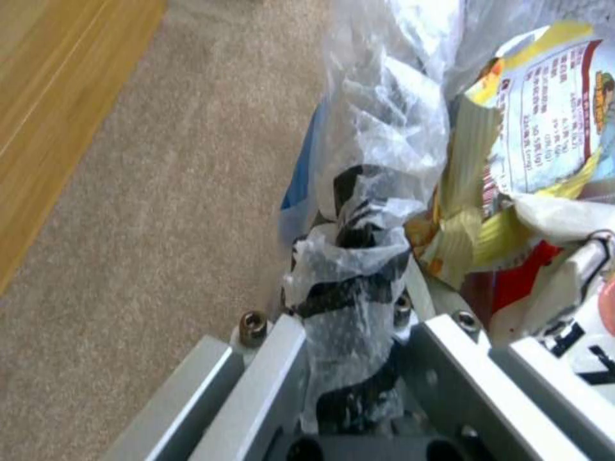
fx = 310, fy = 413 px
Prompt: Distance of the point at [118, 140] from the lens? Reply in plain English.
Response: 46.0 cm from the camera.

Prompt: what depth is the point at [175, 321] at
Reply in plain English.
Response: Somewhere near 38.3 cm.

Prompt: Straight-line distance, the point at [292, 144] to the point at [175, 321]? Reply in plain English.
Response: Roughly 26.2 cm.

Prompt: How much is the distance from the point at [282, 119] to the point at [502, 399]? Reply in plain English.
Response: They're about 48.3 cm apart.

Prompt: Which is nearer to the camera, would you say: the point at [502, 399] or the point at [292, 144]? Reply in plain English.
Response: It looks like the point at [502, 399] is nearer.

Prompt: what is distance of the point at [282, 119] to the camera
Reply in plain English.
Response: It's 51.3 cm away.

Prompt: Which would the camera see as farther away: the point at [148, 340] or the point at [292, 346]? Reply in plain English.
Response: Looks like the point at [148, 340].

